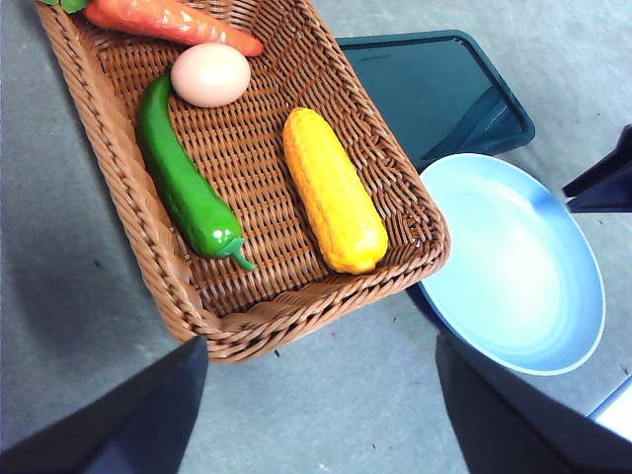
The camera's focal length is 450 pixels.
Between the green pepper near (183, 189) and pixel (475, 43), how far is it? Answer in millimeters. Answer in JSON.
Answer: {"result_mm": 428}
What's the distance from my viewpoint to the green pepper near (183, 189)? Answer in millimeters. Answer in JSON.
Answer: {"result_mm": 278}
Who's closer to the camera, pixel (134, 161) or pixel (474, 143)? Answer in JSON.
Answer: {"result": "pixel (134, 161)"}
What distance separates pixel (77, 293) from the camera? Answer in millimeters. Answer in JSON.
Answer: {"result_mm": 270}
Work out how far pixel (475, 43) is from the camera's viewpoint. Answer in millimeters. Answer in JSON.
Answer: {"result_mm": 541}
